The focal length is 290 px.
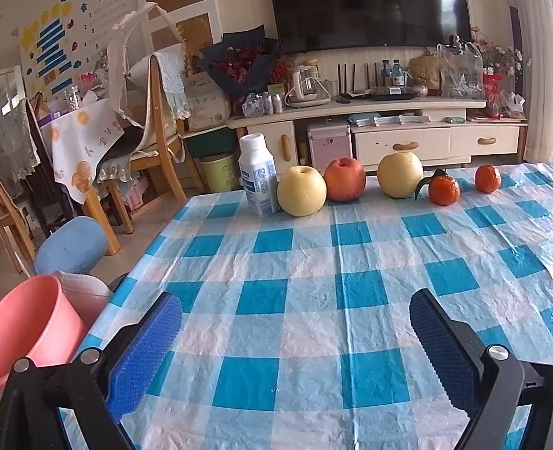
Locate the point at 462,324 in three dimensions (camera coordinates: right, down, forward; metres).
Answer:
(0.061, 0.034, 0.076)

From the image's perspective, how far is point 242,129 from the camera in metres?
1.453

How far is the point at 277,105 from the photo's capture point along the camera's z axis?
135.8 cm

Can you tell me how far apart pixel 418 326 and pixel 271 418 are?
164 mm

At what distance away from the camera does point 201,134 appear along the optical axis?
1.526 metres

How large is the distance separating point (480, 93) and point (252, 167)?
1523 mm

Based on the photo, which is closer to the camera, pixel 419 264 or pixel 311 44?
pixel 419 264

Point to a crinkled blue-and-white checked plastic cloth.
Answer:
(296, 279)

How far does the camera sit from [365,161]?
4.682ft

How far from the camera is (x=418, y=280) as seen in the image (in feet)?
0.962

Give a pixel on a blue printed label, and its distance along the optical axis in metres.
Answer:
(257, 176), 0.444 metres

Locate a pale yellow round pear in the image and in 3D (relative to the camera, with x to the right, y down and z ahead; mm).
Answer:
[302, 190], at (39, -52, 431)

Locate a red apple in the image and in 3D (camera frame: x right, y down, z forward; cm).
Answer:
[345, 179], at (11.1, -7.4, 45.2)

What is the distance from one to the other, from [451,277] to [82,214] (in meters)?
1.610

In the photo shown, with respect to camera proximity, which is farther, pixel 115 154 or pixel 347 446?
pixel 115 154

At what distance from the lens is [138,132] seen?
1346 millimetres

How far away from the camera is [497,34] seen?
112.6 centimetres

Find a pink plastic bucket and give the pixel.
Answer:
(24, 330)

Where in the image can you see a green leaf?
(421,185)

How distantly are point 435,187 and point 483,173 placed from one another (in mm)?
114

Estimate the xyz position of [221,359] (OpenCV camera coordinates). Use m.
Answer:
(-0.055, 0.131, 0.255)

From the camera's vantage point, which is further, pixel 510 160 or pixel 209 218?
pixel 510 160

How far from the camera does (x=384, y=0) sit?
117.7cm
